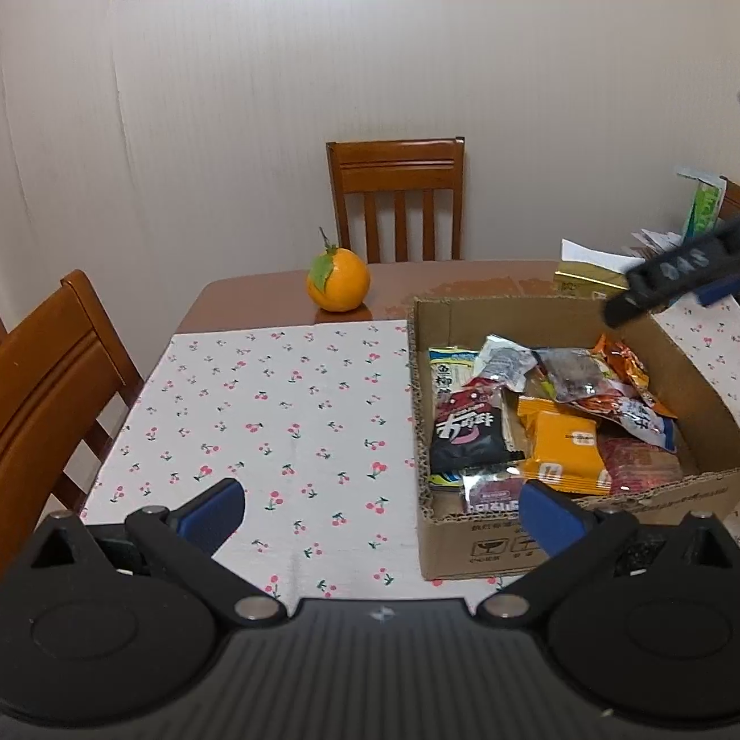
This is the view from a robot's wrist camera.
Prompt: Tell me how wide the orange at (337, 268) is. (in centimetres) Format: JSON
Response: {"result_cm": 7.4}

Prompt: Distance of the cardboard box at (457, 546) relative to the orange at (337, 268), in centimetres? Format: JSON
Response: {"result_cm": 36.9}

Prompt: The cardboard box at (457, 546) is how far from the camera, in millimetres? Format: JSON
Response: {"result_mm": 222}

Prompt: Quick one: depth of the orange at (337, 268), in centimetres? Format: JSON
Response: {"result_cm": 49.6}

